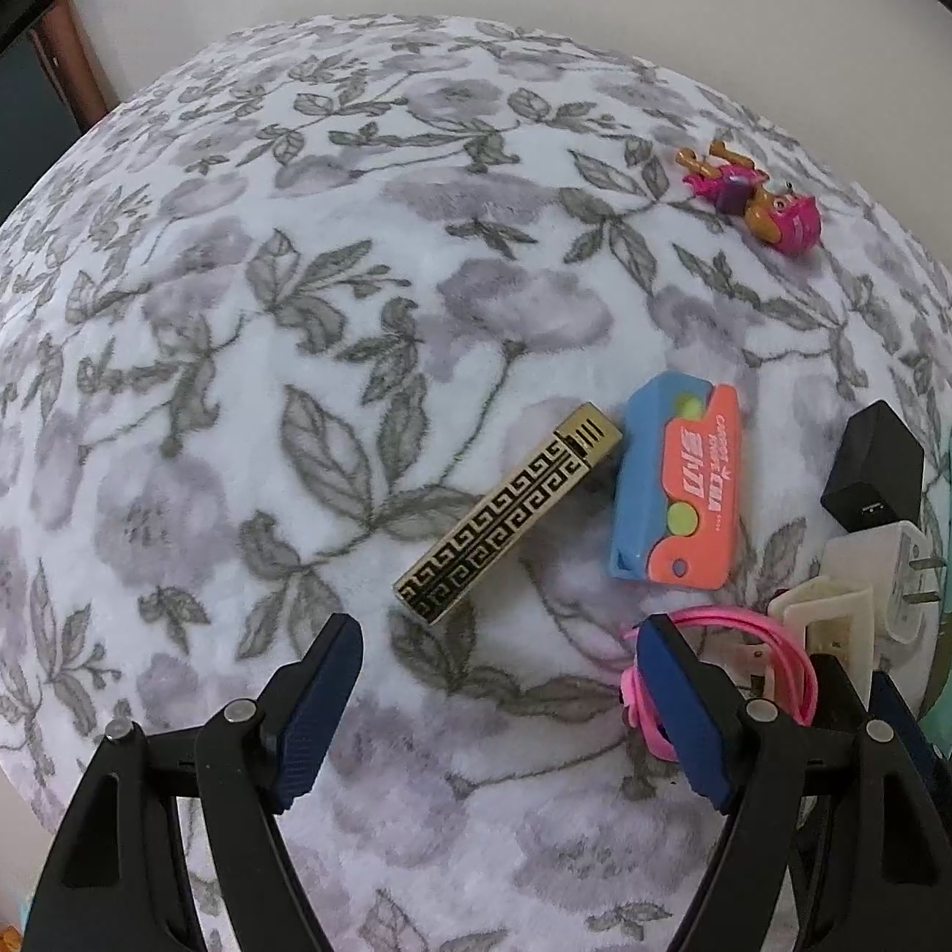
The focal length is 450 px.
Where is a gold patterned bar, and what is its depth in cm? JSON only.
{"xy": [581, 441], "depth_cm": 13.2}
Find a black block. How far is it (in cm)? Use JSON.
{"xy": [874, 480], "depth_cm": 12.7}
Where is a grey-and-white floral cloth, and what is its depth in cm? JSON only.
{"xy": [309, 292], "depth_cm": 16.0}
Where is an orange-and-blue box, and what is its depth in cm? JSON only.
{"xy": [675, 510], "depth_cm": 13.0}
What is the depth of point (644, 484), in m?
0.132
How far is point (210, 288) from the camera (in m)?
0.159
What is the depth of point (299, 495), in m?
0.143
